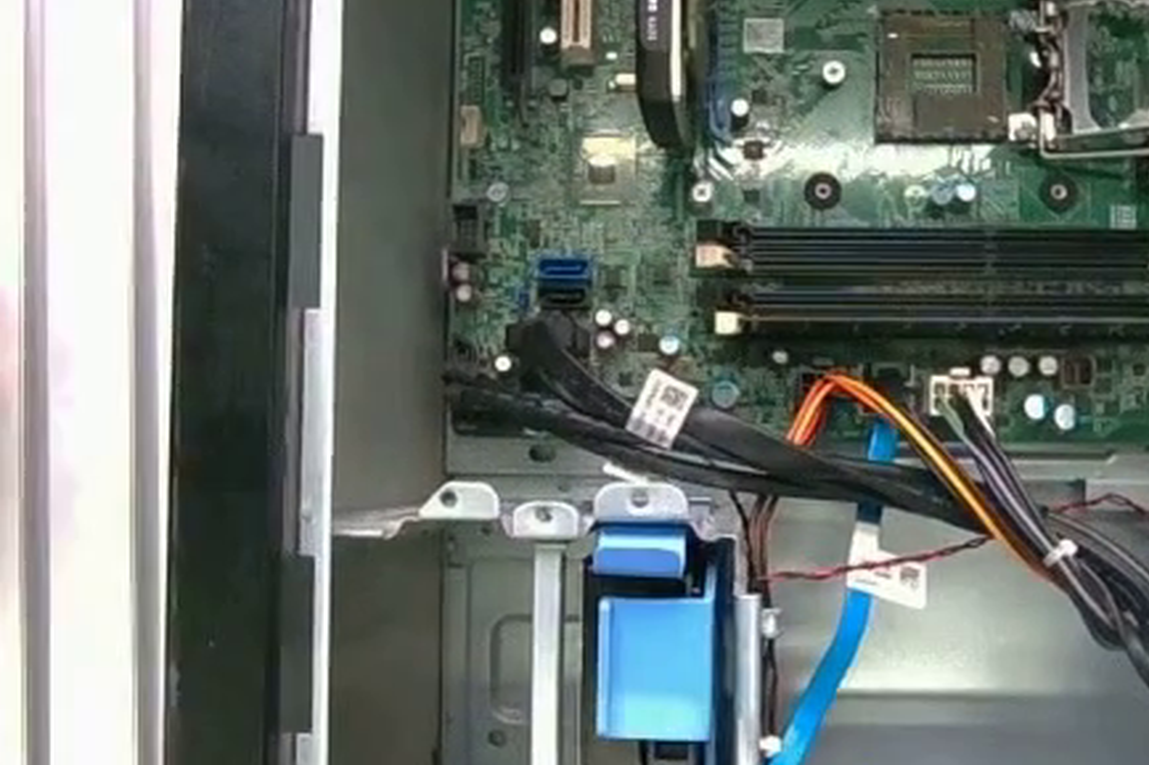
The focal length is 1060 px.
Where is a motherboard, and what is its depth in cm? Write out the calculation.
Location: (758, 62)
Endpoints: (456, 115), (1139, 115)
Size in the image = 1139 - 456 = 683 px
Real size ≈ 22.1 cm
Distance = focal length · real size / size in the image = 1060 · 22.1 / 683 = 34.3 cm
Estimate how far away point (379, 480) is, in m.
0.26
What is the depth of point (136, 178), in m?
0.37
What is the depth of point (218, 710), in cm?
18.3
